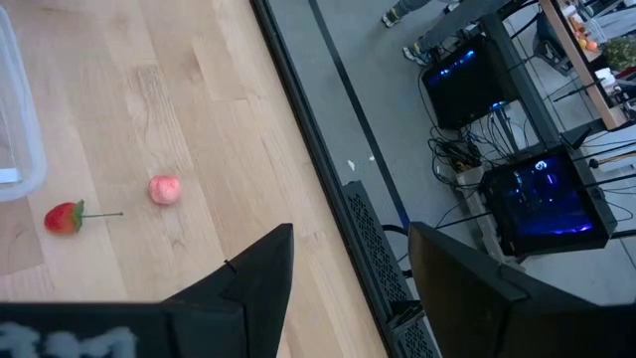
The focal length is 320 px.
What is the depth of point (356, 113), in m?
1.864
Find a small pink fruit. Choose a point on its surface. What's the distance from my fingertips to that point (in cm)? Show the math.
Where the fingertips would meet: at (349, 235), depth ≈ 10.9 cm
Small pink fruit: at (164, 187), depth ≈ 30.8 cm
Forward = object depth - fingertip depth = 30.8 - 10.9 = 19.9 cm
Right of the fingertips ≈ -15.8 cm
Down from the fingertips ≈ -1.2 cm
Total distance = sqrt(forward^2 + right^2 + down^2) = sqrt(19.9^2 + (-15.8)^2 + (-1.2)^2) = 25.4 cm
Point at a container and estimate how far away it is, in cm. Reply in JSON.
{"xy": [23, 159], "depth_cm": 23.4}
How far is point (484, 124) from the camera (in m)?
2.350
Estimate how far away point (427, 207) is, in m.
1.944
